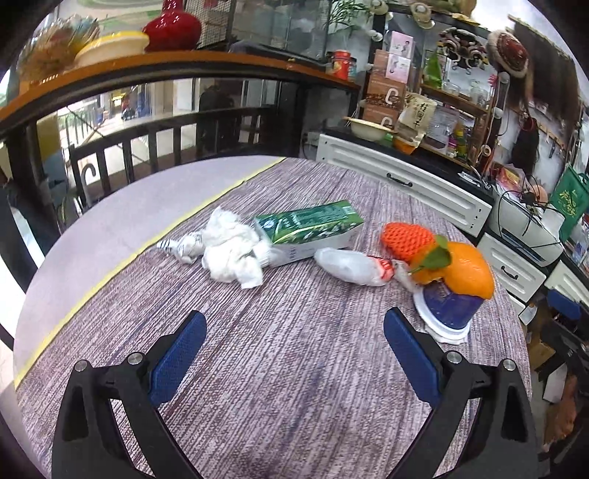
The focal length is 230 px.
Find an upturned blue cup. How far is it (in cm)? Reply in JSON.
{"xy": [447, 306], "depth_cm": 19.0}
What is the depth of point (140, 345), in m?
0.155
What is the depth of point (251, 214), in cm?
33.6
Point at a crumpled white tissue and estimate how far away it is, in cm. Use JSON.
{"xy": [232, 250], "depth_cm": 21.5}
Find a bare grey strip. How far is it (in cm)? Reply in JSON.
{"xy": [129, 217], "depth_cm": 29.8}
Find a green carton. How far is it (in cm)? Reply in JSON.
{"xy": [309, 228], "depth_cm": 24.0}
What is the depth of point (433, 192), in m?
0.740
